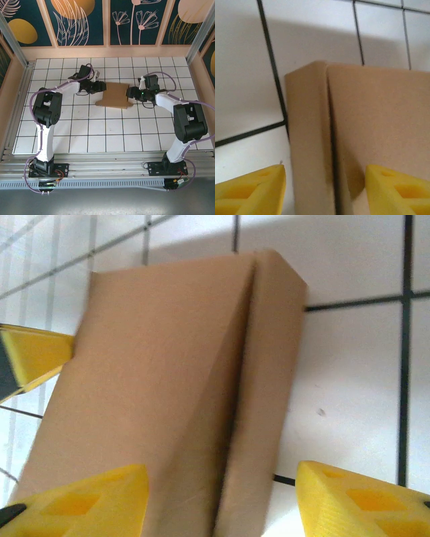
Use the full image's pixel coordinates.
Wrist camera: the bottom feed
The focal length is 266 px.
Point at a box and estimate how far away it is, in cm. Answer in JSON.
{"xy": [155, 363], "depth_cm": 13.5}
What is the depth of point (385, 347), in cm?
13.0
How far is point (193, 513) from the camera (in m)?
0.12
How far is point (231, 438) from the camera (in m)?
0.12
